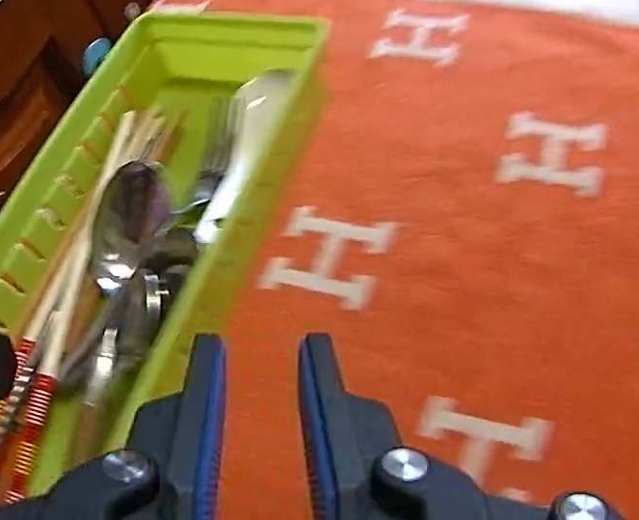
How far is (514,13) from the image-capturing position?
1.030 ft

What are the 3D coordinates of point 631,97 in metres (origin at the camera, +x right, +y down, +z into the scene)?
(0.166, -0.080, 0.271)

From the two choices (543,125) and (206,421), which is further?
(543,125)

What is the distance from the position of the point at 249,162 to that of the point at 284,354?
0.093 meters

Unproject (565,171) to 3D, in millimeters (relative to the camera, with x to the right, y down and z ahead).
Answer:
(116, -39, 258)

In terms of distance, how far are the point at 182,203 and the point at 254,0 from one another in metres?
0.167

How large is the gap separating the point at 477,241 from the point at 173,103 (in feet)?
0.617

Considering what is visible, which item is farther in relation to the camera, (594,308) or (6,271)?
(6,271)

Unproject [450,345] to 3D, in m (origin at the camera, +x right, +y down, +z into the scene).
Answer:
(0.053, 0.035, 0.231)

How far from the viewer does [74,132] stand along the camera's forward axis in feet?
0.908

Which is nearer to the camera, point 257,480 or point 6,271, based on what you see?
point 257,480

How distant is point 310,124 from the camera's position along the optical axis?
28.9 cm

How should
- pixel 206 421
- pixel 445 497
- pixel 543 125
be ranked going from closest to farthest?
pixel 445 497, pixel 206 421, pixel 543 125

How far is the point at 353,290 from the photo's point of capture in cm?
25.0

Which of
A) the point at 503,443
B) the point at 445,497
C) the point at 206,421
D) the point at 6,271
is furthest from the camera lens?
the point at 6,271

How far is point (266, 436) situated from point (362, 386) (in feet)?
0.140

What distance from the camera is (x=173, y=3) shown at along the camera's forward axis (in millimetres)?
375

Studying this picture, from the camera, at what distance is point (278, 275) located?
261 mm

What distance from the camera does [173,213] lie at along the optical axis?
0.267 m

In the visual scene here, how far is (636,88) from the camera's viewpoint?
0.273 metres

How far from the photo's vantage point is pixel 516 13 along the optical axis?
1.029ft

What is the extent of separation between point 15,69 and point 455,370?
373 mm

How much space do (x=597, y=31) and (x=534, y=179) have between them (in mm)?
117
